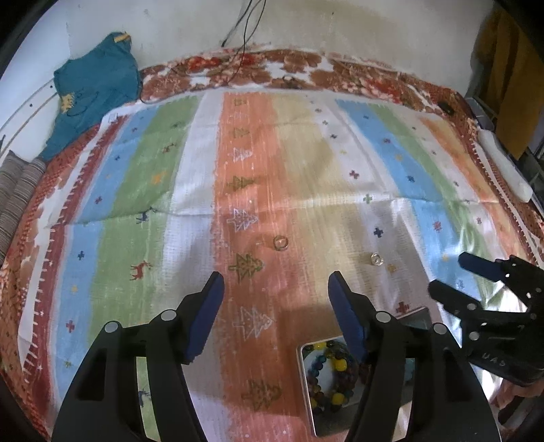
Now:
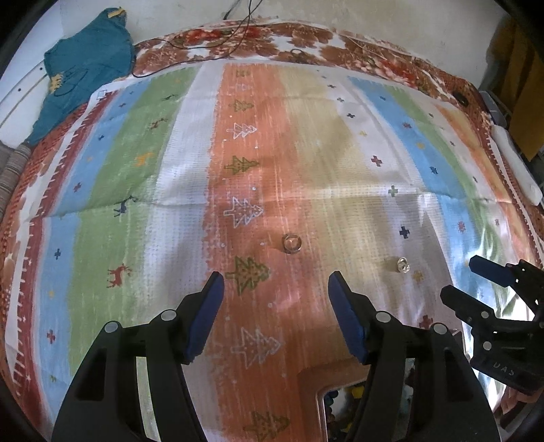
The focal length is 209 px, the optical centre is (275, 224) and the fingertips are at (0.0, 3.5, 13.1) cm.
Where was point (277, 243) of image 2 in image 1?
[269, 243]
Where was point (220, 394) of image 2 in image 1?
[222, 364]
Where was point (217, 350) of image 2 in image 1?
[221, 324]
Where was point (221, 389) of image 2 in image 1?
[224, 359]
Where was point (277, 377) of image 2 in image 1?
[270, 349]
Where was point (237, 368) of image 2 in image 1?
[237, 340]
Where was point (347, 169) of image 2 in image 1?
[328, 183]
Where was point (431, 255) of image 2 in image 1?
[405, 251]
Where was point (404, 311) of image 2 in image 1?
[380, 297]
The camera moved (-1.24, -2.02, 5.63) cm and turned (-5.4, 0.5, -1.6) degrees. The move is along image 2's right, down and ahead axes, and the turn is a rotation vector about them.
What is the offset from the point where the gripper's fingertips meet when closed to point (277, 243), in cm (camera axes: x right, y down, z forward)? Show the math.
Match in image 1: (269, 243)
Lens distortion: small
With the camera's turn undone = (269, 243) rotated by (5.4, -0.5, 1.6) degrees = (267, 223)
Parallax in y = 223 − 243 = -20 px
Pixels from centre = 223 − 224 = -1 px
Depth = (focal length × move down − pixels from centre × move ahead) / parallax = (209 × (-2.02) − (-1) × 5.63) / (-20) = (-422.18 − (-5.63)) / (-20) = -416.55 / (-20) = 20.8 cm
Right of the camera = (x − centre x) × depth / focal length = (277 − 275) × 20.8 / 209 = 0.2 cm
Down from the camera = (y − centre y) × depth / focal length = (243 − 224) × 20.8 / 209 = 1.9 cm
From the fingertips = (right, down, depth) − fingertips = (0.2, 1.9, 20.8) − (0.0, 3.5, 13.1) = (0.2, -1.6, 7.7) cm
Would the fingertips close on that exact spot? no
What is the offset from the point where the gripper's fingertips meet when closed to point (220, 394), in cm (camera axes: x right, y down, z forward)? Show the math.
Match in image 1: (222, 364)
Lens distortion: too large to triangulate
Estimated depth ≈ 12.7 cm
Right of the camera ≈ -4.6 cm
Down from the camera ≈ 14.3 cm
From the fingertips = (right, down, depth) − fingertips = (-4.6, 14.3, 12.7) − (0.0, 3.5, 13.1) = (-4.6, 10.8, -0.4) cm
Would the fingertips close on that exact spot? no
